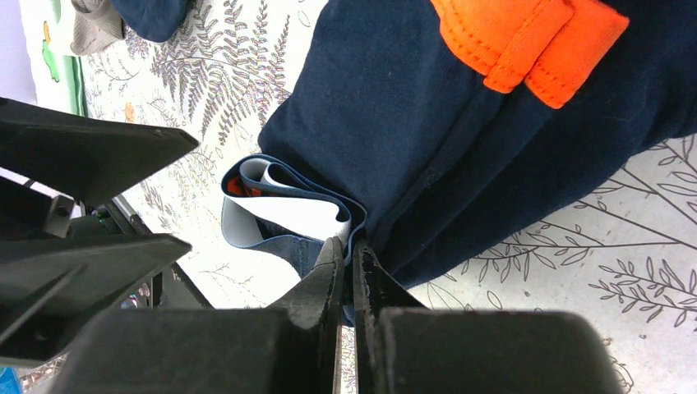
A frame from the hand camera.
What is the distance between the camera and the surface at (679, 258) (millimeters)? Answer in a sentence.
The surface at (679, 258) appears at a camera distance of 92 mm.
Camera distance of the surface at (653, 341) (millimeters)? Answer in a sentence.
The distance between the lens and the surface at (653, 341) is 100 mm.
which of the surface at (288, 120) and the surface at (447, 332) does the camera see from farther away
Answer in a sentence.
Comparing the surface at (288, 120) with the surface at (447, 332), the object at greater depth is the surface at (288, 120).
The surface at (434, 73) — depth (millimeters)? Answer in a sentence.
The surface at (434, 73) lies at roughly 90 mm from the camera.
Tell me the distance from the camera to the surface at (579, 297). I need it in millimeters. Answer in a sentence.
Seen from the camera, the surface at (579, 297) lies at a depth of 110 mm.
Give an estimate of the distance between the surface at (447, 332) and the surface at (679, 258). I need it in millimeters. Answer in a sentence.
The surface at (447, 332) and the surface at (679, 258) are 98 mm apart.
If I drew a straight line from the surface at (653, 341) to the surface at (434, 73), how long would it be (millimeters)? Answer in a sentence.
The distance separating the surface at (653, 341) and the surface at (434, 73) is roughly 98 mm.
